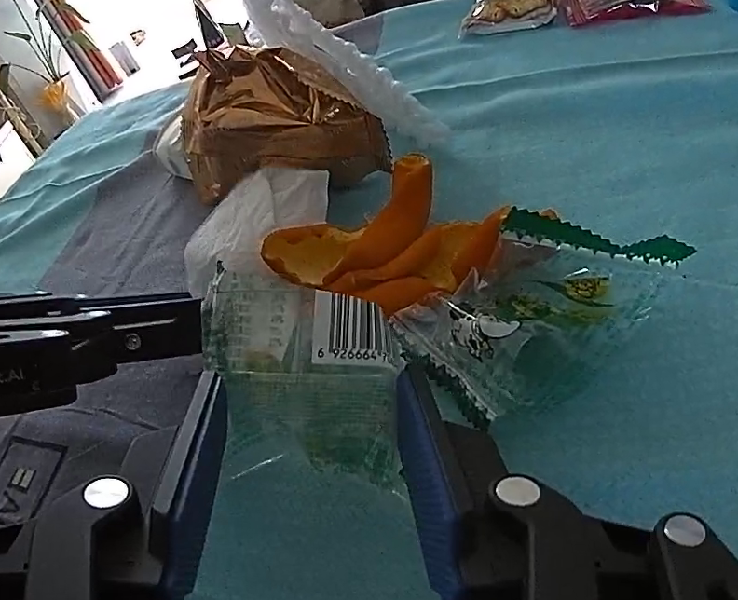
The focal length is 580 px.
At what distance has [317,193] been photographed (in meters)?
0.215

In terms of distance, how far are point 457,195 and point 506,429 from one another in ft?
0.343

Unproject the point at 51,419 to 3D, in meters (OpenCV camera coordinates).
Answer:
(-0.131, 0.053, 0.210)

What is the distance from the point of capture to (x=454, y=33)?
326mm

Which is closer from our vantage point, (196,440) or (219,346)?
(196,440)

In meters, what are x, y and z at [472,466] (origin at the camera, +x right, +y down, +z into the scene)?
(0.017, 0.027, 0.089)

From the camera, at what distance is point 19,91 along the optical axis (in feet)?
9.448

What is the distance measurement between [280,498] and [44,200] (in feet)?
1.138

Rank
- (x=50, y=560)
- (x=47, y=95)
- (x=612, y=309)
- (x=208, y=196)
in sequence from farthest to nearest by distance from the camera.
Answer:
(x=47, y=95) > (x=208, y=196) > (x=612, y=309) > (x=50, y=560)

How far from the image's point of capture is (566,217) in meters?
0.191

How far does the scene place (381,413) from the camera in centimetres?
12.5

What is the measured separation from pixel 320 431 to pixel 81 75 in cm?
394.8

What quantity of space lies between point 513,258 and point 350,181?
3.97 inches

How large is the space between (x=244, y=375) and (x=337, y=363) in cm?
2.1

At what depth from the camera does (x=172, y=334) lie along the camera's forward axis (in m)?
0.159

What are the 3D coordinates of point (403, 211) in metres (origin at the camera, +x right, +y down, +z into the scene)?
(0.012, -0.030, 0.195)

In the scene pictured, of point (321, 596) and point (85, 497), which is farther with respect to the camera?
point (321, 596)

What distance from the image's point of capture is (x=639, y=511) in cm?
11.8

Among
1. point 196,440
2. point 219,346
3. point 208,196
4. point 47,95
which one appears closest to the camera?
point 196,440

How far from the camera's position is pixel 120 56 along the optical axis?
3608 millimetres

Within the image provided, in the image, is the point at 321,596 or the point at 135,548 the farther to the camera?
the point at 321,596

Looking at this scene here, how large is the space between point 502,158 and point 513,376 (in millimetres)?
113

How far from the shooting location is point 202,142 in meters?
0.247
